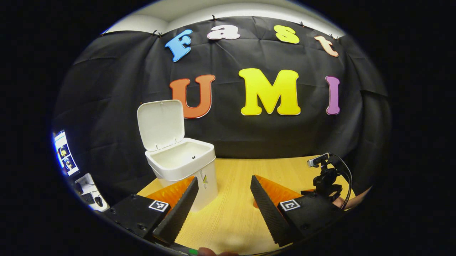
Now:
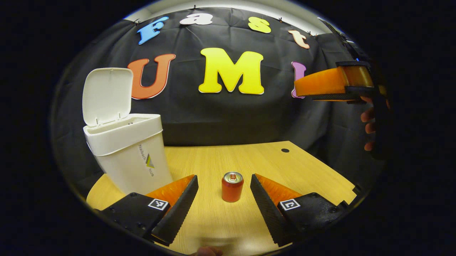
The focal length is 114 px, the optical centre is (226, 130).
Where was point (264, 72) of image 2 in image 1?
[299, 91]
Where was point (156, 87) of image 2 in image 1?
[202, 108]
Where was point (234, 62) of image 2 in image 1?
[272, 83]
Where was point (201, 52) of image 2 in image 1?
[239, 73]
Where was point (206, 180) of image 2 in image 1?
[243, 189]
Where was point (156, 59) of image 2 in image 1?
[196, 79]
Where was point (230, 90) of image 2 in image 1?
[269, 112]
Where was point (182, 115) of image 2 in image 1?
[228, 133]
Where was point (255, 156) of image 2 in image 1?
[289, 171]
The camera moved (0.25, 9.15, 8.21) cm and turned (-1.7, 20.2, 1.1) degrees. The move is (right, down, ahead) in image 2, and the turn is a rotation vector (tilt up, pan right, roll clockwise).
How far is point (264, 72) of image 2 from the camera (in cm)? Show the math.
Same point in image 1: (299, 91)
Lens distortion: too large to triangulate
Depth by eye ≈ 53.5 cm
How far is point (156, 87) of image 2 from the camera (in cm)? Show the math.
Same point in image 1: (202, 108)
Lens distortion: too large to triangulate
Depth by eye ≈ 47.3 cm
